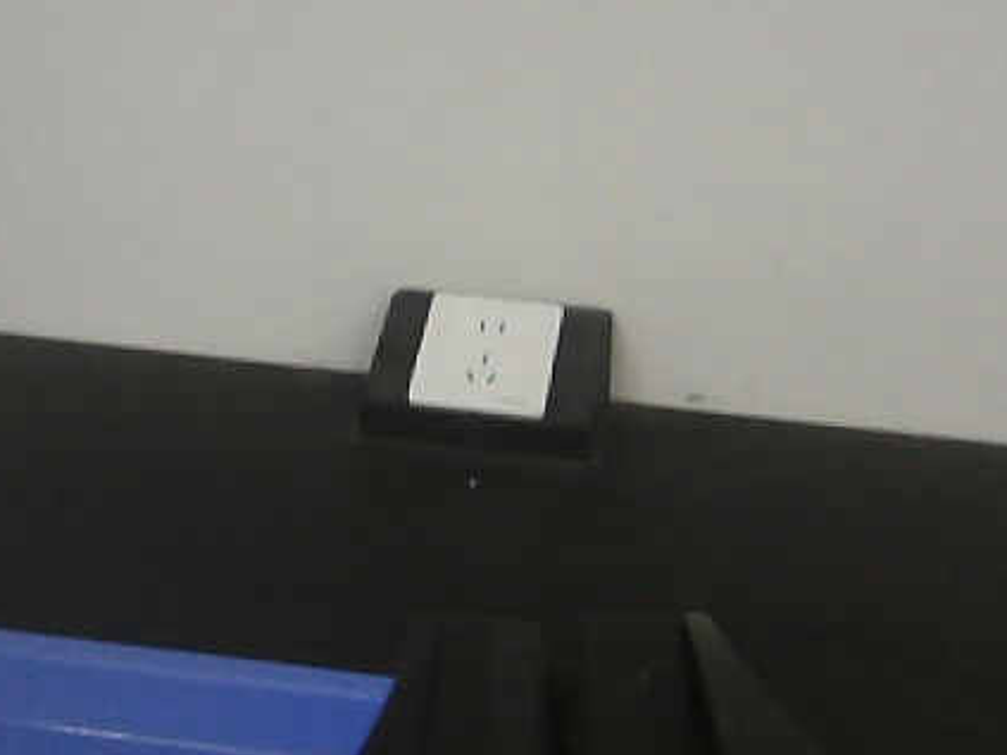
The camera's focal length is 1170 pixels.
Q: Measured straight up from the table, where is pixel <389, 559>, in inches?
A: 0.0 inches.
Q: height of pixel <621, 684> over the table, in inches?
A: 11.6 inches.
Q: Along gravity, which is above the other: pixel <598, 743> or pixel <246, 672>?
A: Pixel <598, 743>.
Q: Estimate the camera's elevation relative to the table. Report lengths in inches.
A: 14.3 inches.
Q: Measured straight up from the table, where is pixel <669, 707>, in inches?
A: 11.6 inches.
